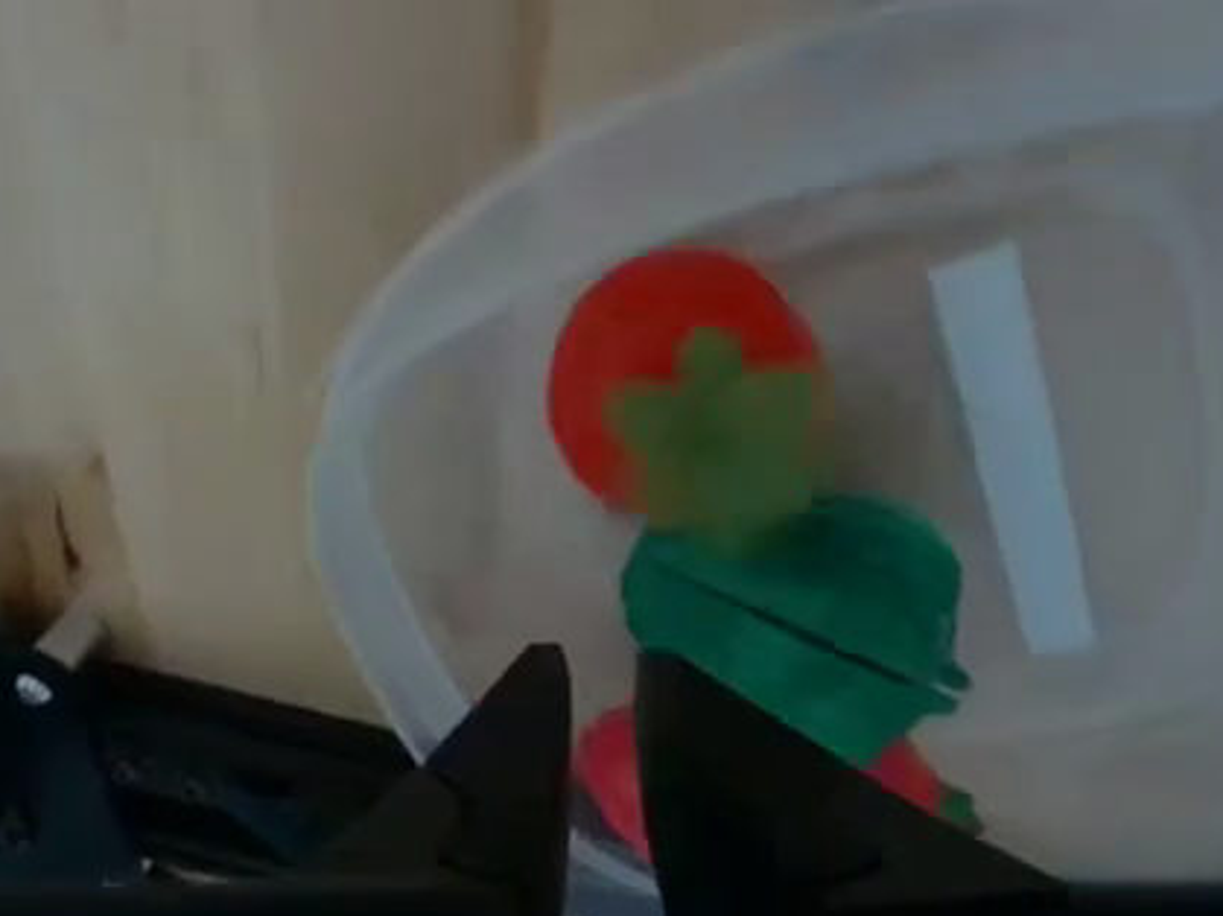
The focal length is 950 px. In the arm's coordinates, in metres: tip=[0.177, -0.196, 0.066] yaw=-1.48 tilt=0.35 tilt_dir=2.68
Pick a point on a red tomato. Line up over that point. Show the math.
Red tomato: at (684, 369)
Where the gripper would land: (638, 475)
Offset right in the image ~ 0.004 m
Offset up in the image ~ 0.016 m
Image right, in the arm's axes = (cos(yaw), sin(yaw)) = (cos(-1.48), sin(-1.48)) = (0.091, -0.996)
Image up, in the arm's axes = (-sin(yaw), cos(yaw)) = (0.996, 0.091)
Move = offset right * image right + offset up * image up = 0.004 * (0.091, -0.996) + 0.016 * (0.996, 0.091) = (0.016, -0.003) m
Goal = tip + move = (0.177, -0.196) + (0.016, -0.003) = (0.193, -0.199) m
Length of the move = sqrt(0.016**2 + (-0.003)**2) = 0.016 m
Lined up to begin with (within 0.02 m)? 0.016 < 0.02, so yes
